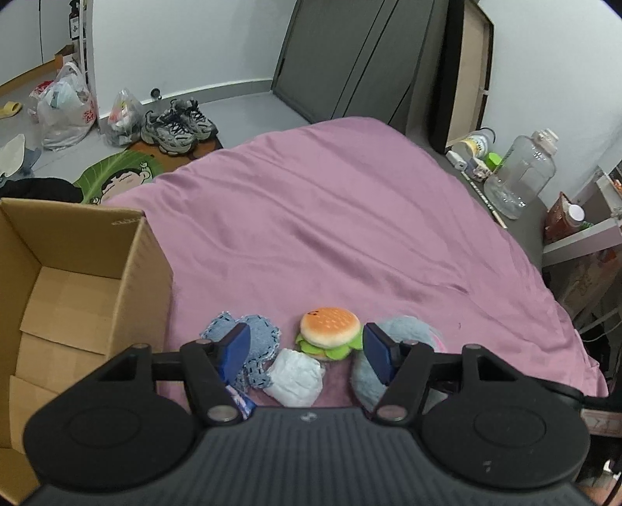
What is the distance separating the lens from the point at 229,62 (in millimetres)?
1046

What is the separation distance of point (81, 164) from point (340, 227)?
3.357 feet

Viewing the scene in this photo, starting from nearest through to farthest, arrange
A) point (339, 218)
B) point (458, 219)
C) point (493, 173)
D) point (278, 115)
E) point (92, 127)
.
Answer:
point (339, 218), point (458, 219), point (493, 173), point (92, 127), point (278, 115)

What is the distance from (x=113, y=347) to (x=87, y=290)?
12.6cm

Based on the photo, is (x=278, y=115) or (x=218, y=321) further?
(x=278, y=115)

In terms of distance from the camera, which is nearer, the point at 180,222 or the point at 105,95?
the point at 180,222

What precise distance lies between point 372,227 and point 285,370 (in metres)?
0.19

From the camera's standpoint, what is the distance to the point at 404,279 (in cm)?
29.3

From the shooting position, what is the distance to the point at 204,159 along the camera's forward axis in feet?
1.07

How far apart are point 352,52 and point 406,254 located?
3.344 feet

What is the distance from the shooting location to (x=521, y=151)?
1.432 ft

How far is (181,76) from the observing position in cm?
94.9

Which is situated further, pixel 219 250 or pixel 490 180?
pixel 490 180

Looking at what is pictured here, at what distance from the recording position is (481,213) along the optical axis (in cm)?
40.9

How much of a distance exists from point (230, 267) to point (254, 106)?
48.01 inches

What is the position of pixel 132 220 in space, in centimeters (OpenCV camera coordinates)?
(-10.9, -2.5, 15.6)

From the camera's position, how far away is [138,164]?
0.83m

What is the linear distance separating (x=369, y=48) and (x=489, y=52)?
18.63 inches

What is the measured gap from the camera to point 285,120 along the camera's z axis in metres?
1.21

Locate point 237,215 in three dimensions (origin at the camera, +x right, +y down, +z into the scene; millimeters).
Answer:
(-71, -45, 286)

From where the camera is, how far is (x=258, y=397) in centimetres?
20.2

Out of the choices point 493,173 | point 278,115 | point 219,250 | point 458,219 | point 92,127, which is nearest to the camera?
point 219,250

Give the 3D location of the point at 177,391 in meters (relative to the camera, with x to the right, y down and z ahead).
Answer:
(-0.096, 0.097, 0.183)
